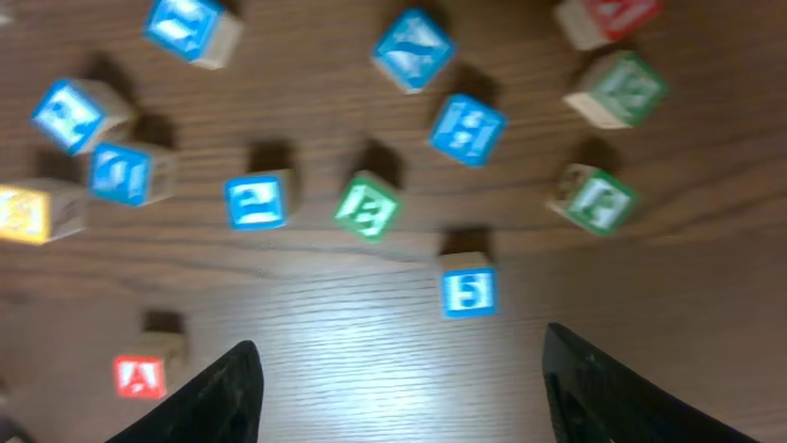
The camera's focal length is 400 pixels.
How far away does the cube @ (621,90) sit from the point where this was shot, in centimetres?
20.9
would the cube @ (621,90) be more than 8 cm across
no
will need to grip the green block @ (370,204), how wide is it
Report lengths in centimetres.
3.2
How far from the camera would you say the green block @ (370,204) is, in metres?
0.224
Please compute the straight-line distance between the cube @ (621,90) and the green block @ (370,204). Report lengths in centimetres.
14.7
